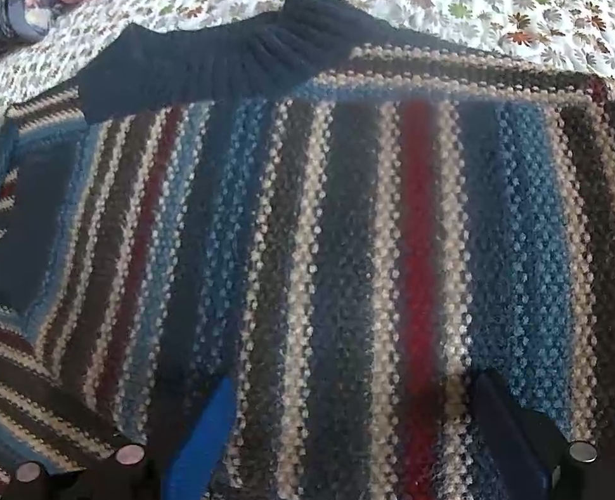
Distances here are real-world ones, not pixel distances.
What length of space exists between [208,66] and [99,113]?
0.08 m

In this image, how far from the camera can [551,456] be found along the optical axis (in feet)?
0.20

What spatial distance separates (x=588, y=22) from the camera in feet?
0.49

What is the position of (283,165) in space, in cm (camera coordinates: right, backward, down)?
(-0.9, -14.1, -3.1)

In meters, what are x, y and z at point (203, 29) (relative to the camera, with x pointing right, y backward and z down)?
(-0.065, -0.199, -0.131)

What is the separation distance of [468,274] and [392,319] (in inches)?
1.09

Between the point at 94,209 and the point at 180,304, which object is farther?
the point at 94,209

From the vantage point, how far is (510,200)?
11.3cm

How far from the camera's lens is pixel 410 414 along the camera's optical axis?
4.15 inches

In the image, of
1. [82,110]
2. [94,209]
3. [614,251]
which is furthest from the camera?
[82,110]

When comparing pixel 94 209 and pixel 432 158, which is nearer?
pixel 432 158

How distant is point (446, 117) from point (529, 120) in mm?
32

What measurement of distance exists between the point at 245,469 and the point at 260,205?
90 mm

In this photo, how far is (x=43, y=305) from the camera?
0.17m

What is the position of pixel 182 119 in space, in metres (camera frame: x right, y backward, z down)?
(-0.057, -0.160, -0.058)

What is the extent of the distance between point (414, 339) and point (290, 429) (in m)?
0.05

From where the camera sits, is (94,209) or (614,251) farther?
(94,209)

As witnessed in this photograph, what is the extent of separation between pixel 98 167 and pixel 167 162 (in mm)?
49

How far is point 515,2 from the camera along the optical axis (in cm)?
16.4

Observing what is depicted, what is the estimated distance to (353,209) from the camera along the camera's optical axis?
0.13 m

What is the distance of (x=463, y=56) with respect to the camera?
0.14 m

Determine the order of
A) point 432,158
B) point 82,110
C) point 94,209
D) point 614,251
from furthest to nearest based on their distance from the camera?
point 82,110 → point 94,209 → point 432,158 → point 614,251

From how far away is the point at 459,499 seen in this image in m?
0.09
